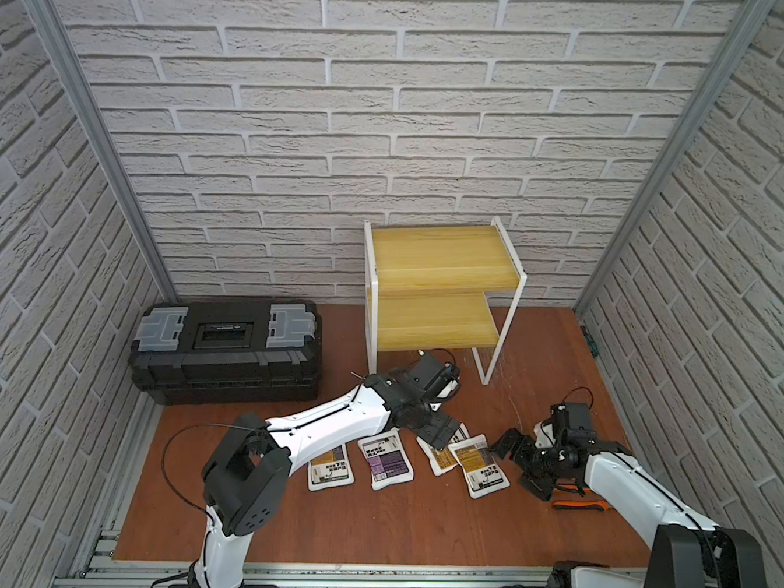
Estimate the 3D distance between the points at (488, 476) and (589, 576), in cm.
29.7
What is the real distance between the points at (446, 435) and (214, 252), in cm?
76.7
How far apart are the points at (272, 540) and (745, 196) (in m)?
1.06
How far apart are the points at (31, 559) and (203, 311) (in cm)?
55.2
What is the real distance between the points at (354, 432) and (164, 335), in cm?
56.4
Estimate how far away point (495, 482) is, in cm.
90.0
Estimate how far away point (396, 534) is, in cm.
84.4
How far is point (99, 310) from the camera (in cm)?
90.2
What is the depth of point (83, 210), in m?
0.85
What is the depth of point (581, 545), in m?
0.84
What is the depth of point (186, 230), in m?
1.07
